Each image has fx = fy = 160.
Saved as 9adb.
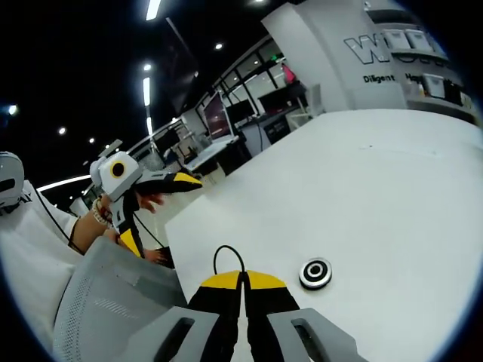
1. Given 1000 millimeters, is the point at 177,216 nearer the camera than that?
yes
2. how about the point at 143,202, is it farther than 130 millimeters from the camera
yes
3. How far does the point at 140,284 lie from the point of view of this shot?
215 millimeters
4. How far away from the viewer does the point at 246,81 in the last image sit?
3561 millimeters
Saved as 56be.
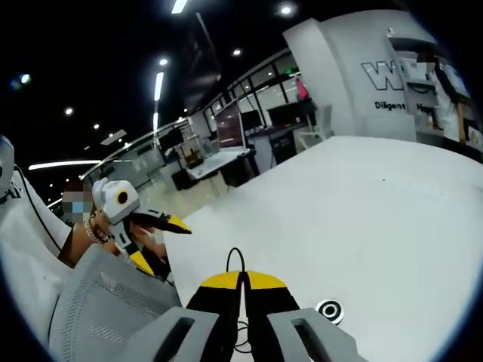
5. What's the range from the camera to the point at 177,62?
2055 millimeters
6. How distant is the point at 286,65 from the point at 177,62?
2366 millimeters
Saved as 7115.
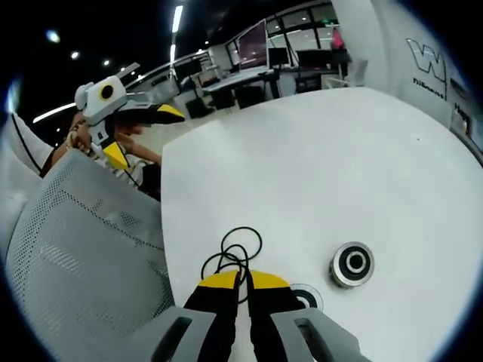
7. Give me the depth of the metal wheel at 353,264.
100 millimeters
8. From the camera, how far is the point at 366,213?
146 millimeters
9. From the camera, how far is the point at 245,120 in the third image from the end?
2742 millimeters
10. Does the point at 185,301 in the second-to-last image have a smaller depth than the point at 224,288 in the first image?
no
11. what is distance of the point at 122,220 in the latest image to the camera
182 millimeters
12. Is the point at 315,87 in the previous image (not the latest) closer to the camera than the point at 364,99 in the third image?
no
